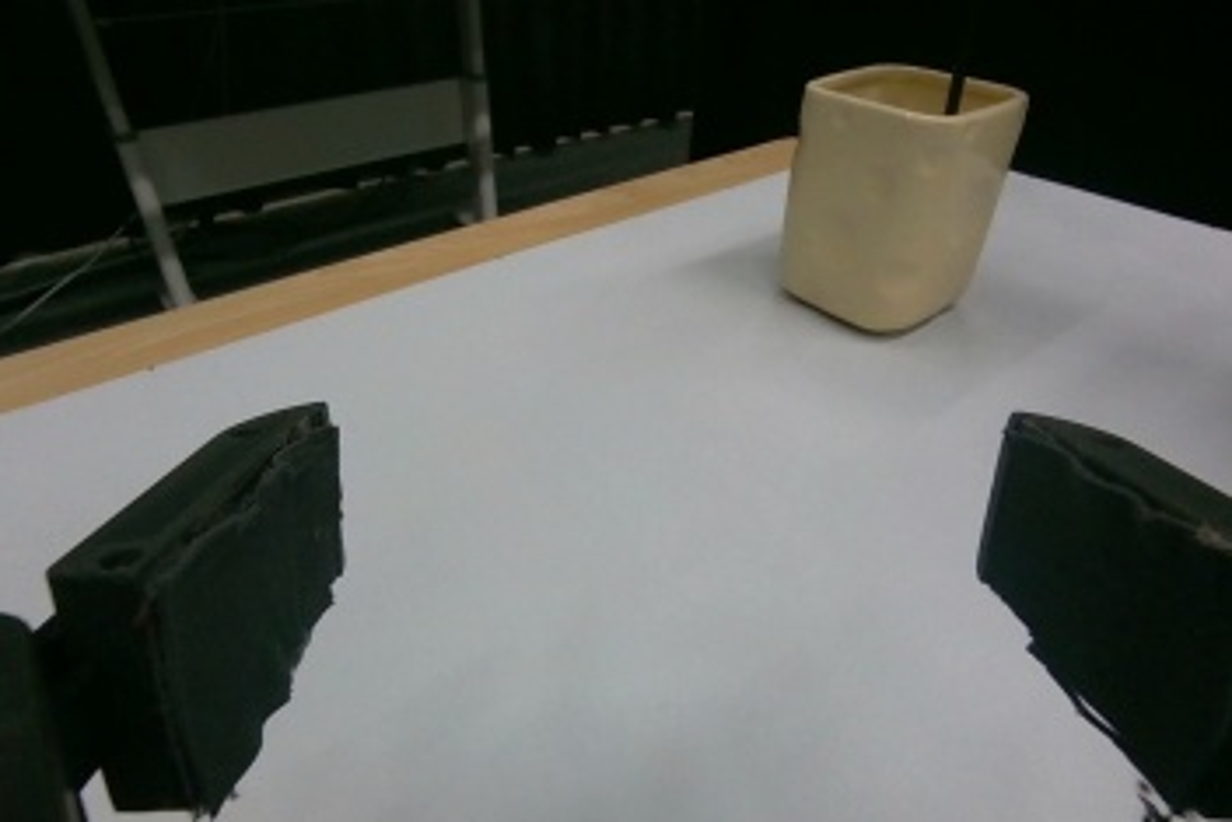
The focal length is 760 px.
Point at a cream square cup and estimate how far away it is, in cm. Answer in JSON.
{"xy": [897, 194], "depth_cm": 34.2}
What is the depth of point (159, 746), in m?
0.065
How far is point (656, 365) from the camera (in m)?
0.369
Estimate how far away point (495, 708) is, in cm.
22.2
